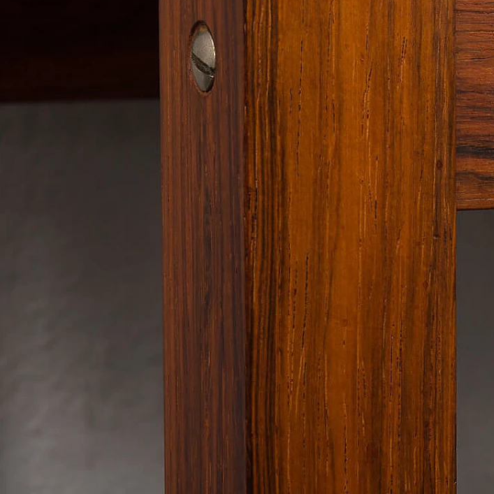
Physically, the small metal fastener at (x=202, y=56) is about 1.2cm in length.
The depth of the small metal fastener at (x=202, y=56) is 35.3cm.
